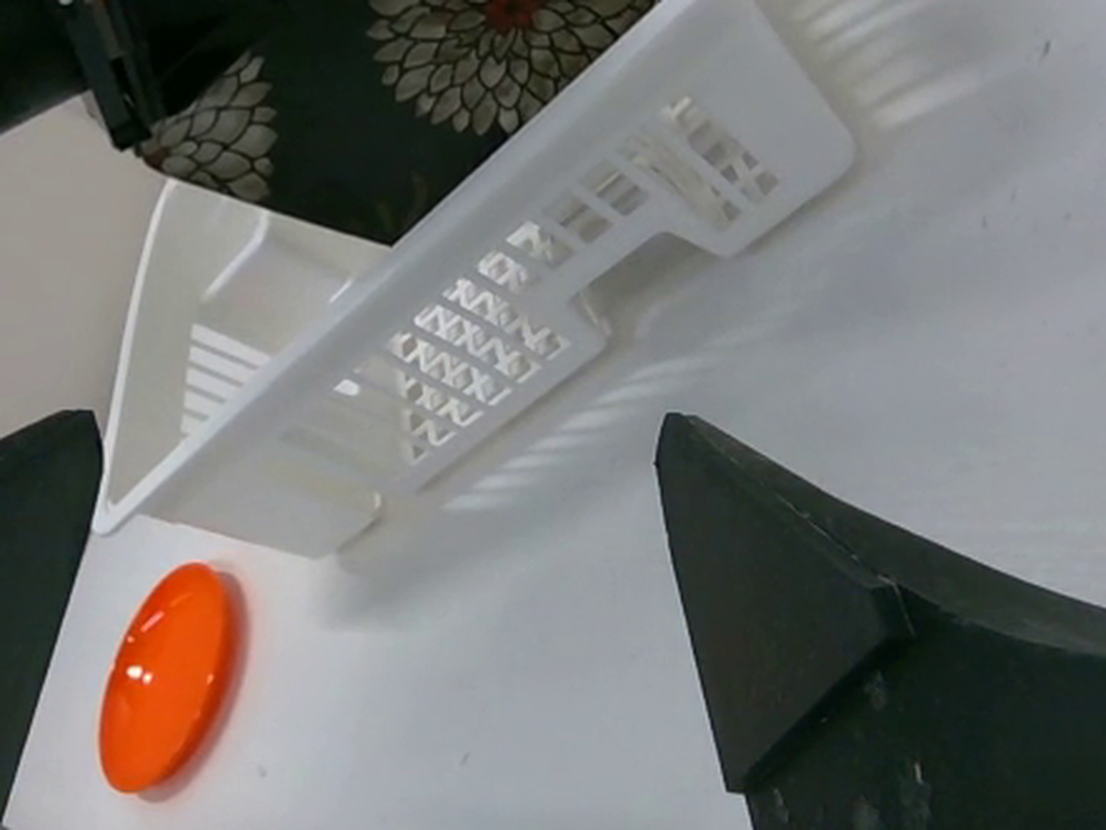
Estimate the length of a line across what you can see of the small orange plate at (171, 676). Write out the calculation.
Physical span ≈ 14.9 cm
Opposite edges: (134, 793), (210, 566)
Span in the image = √((210 − 134)² + (793 − 566)²) = 239 px
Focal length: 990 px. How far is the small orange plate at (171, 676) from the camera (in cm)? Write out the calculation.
Depth = focal length × physical span ÷ span in the image = 990 × 14.9 ÷ 239 = 61.7 cm
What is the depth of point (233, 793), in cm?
56.4
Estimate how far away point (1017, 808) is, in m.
0.062
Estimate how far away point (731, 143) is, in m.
0.397
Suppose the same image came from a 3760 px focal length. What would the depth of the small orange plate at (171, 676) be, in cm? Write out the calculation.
Depth = focal length × physical span ÷ span in the image = 3760 × 14.9 ÷ 239 = 234.4 cm
